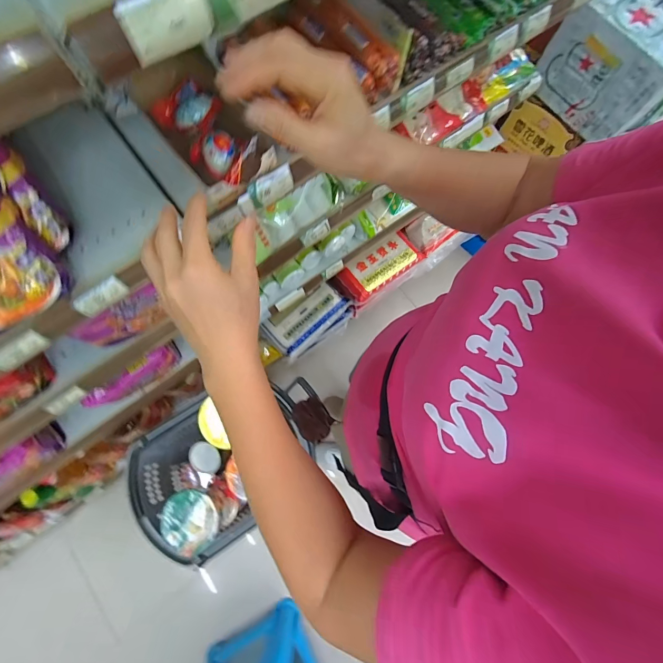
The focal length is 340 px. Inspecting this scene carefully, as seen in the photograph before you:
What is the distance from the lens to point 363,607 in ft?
0.78

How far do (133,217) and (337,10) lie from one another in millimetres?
380

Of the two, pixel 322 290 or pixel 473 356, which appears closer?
pixel 473 356

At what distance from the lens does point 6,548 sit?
105.7cm

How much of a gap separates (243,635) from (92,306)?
1318 millimetres

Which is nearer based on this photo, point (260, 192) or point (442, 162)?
point (442, 162)

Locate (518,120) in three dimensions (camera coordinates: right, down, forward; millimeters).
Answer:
(571, -641, 1032)

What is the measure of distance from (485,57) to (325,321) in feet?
2.39

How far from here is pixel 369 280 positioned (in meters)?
1.08

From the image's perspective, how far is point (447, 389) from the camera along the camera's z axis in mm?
223

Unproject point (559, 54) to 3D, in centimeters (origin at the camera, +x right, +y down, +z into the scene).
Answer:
(58.0, -70.5, 86.1)

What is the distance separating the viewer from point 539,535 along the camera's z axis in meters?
0.15

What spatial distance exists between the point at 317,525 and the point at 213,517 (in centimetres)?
62.1

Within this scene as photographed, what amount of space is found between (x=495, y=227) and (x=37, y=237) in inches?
21.23

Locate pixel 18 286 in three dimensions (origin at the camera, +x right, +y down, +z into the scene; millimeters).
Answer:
(-346, -49, 375)

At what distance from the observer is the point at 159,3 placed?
9.53 inches

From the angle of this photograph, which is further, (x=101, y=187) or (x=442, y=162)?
(x=101, y=187)

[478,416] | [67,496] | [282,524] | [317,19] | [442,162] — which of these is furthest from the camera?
[67,496]

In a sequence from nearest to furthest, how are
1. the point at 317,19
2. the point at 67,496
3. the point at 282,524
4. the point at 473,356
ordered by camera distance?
the point at 473,356 → the point at 282,524 → the point at 317,19 → the point at 67,496

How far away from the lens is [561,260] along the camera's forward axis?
0.22 metres

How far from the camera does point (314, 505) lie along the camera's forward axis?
0.29 m

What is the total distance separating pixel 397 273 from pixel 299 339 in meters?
0.38

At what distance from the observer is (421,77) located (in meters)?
0.54
